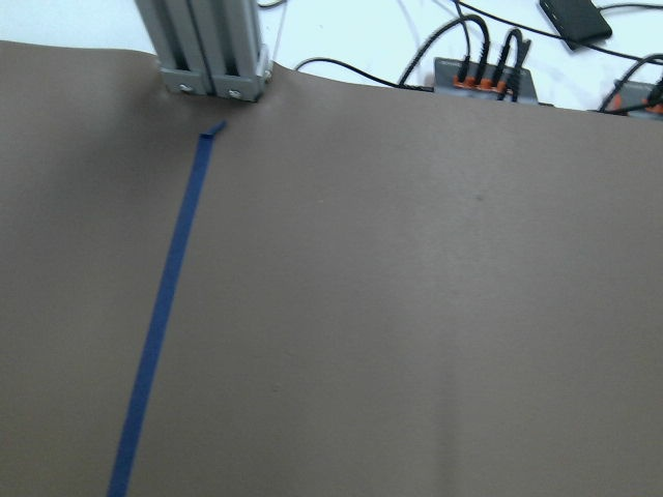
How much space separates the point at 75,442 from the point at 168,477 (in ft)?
0.176

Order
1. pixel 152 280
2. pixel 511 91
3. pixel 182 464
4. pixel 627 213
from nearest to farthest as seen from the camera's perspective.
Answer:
pixel 182 464 < pixel 152 280 < pixel 627 213 < pixel 511 91

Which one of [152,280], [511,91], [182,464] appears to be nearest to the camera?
[182,464]

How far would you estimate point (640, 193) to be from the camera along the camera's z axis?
0.321 metres

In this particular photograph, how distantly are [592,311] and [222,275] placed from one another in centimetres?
22.6

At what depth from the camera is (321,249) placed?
29.7 cm

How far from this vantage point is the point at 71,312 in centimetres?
27.7

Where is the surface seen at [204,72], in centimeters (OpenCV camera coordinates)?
(-8.2, -11.2, 30.8)

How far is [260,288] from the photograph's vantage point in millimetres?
287

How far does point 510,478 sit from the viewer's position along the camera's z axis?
25.8cm

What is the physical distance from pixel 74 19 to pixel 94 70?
0.142 meters

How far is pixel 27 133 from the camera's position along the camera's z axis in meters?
0.314

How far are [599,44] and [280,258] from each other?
421 mm

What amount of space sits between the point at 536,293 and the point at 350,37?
0.317m

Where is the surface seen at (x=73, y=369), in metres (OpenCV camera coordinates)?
(-0.145, 0.068, 0.266)

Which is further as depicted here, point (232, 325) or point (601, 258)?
point (601, 258)

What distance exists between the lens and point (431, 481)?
256mm

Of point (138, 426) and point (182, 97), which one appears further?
point (182, 97)

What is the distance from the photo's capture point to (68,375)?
10.43 inches

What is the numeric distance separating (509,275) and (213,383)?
0.187 metres

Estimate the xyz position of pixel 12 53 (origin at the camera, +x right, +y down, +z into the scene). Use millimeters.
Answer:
(-225, -136, 335)

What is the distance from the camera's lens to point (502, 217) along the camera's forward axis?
0.310 m

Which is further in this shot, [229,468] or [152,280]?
[152,280]
